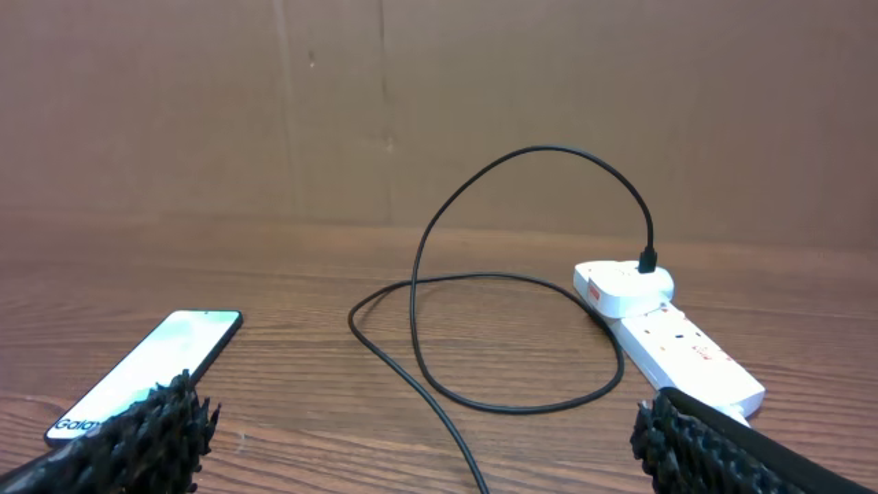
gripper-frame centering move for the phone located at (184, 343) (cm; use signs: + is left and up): +22.6, -17.4
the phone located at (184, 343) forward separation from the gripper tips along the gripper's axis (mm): 251
